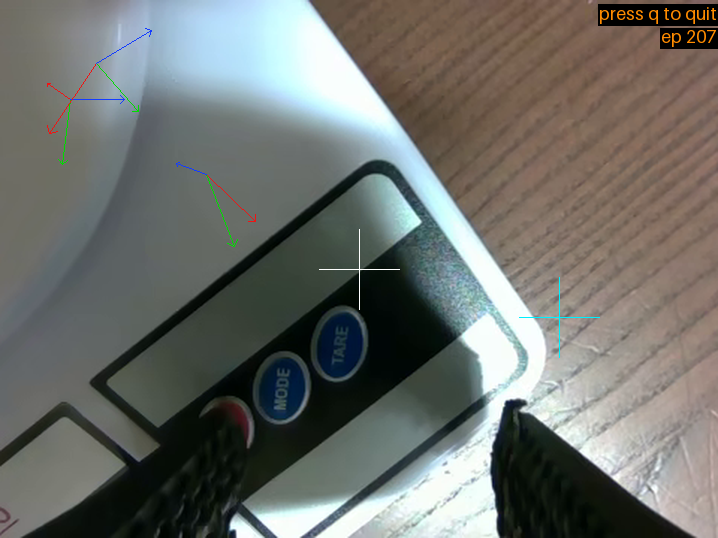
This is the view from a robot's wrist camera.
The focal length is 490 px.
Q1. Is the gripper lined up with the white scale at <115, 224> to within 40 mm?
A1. No

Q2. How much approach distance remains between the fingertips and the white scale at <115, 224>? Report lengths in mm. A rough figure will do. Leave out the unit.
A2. 7

